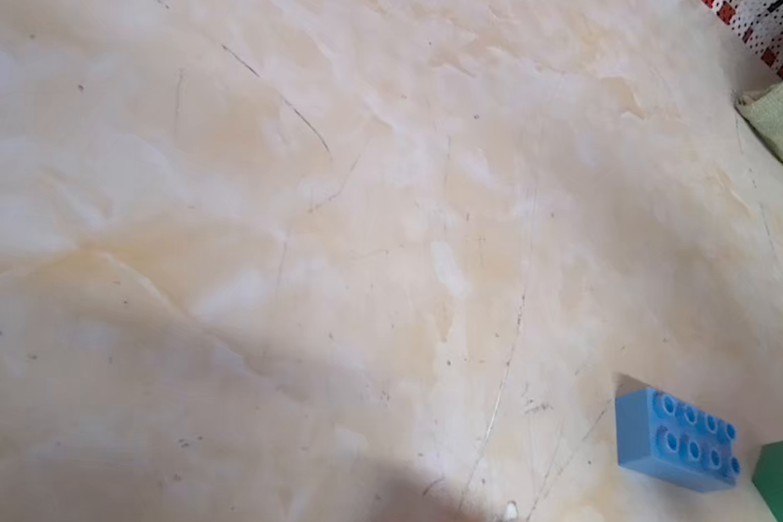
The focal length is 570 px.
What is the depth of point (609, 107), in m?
0.359
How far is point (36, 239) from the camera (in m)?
0.150
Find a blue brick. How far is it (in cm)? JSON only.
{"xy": [675, 443], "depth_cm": 25.2}
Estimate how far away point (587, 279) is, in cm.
28.9
